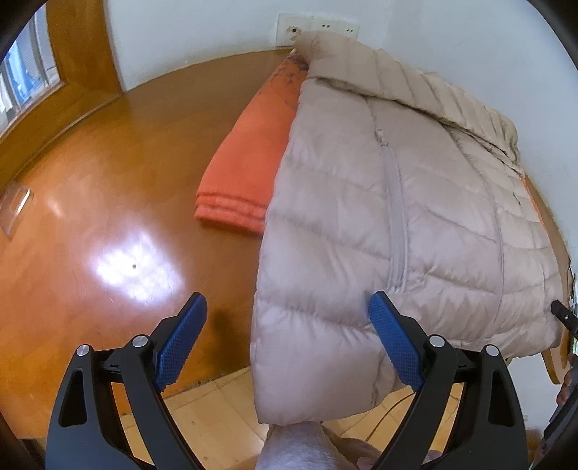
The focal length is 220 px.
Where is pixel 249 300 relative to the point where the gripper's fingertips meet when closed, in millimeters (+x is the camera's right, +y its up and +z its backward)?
(-23, -5, -5)

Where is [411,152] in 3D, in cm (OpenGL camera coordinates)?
(12.6, 8.5, -18.8)

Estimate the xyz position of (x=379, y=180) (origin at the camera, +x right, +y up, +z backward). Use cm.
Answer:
(7.3, 4.4, -16.1)

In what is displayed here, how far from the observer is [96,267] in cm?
13.0

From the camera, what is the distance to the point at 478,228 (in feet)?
0.502

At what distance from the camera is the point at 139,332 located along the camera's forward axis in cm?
11.6

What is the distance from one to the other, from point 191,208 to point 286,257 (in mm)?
92

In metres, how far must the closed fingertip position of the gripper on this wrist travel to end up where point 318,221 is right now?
0.049

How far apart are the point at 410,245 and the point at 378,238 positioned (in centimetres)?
2.6

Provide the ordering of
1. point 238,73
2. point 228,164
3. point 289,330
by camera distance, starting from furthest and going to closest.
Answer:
point 238,73 → point 228,164 → point 289,330

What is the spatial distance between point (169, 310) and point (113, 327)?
49 mm

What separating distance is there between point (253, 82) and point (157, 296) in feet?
1.007

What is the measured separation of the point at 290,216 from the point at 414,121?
9.10 inches

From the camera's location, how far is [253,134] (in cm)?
18.5

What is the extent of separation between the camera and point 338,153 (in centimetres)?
16.7

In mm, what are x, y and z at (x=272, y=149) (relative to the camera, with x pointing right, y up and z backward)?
(-12, 74, -178)

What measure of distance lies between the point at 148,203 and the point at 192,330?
0.407ft

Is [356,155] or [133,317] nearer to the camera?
[133,317]

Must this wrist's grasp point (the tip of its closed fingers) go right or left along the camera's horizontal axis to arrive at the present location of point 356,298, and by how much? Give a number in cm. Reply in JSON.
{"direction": "right", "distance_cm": 3.9}

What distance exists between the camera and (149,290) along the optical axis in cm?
13.0

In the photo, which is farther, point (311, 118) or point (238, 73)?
point (238, 73)

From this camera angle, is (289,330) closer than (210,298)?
Yes

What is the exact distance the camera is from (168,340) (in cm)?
7.0

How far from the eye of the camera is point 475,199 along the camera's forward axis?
0.554 feet

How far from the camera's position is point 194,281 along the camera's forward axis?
0.137 meters

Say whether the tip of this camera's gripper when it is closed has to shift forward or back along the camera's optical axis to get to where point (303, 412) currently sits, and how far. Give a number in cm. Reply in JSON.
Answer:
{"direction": "back", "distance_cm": 3.8}

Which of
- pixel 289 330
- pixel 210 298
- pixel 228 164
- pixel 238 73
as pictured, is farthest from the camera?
pixel 238 73
